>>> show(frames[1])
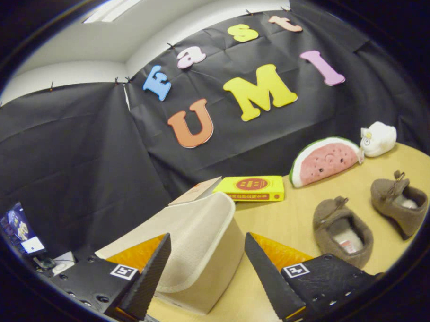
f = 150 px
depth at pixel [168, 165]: 1075 mm.
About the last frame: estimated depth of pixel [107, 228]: 695 mm.
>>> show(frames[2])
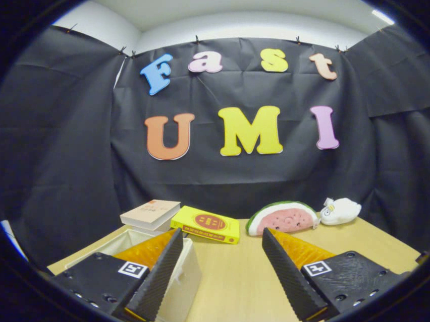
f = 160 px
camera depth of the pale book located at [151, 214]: 591 mm.
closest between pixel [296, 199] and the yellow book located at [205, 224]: The yellow book located at [205, 224].
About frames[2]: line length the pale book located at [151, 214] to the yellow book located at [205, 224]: 226 mm.
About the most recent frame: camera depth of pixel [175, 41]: 907 mm.
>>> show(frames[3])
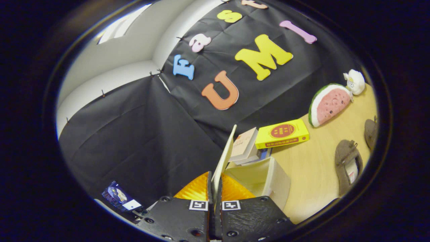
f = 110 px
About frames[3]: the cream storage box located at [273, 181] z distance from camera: 183 mm.
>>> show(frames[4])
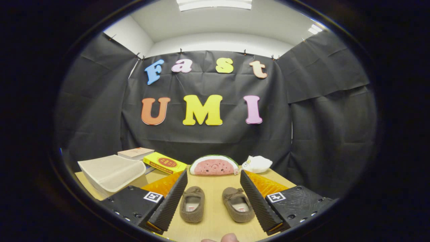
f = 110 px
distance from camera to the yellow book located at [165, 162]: 580 mm.
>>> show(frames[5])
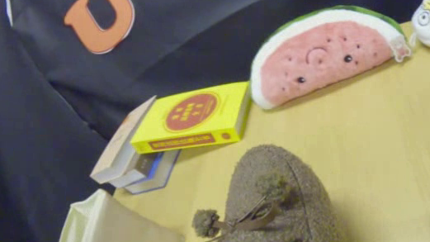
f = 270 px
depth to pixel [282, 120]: 473 mm.
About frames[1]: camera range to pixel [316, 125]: 668 mm.
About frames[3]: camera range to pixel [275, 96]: 679 mm.
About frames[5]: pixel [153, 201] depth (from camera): 542 mm.
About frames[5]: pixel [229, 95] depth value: 595 mm.
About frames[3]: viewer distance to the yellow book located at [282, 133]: 462 mm.
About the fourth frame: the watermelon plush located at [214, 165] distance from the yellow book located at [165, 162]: 310 mm.
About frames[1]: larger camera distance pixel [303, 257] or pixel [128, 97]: Pixel [128, 97].
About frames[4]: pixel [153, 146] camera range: 873 mm.
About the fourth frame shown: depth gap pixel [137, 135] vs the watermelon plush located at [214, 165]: 271 mm.
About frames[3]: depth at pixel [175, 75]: 1011 mm.
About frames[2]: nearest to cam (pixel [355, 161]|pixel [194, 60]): Pixel [355, 161].
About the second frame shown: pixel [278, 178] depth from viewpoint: 855 mm.
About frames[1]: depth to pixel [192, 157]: 1010 mm.
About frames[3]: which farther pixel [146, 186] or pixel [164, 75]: Pixel [164, 75].
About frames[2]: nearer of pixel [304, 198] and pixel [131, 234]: Pixel [131, 234].
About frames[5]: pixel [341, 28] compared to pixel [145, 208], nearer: Pixel [341, 28].
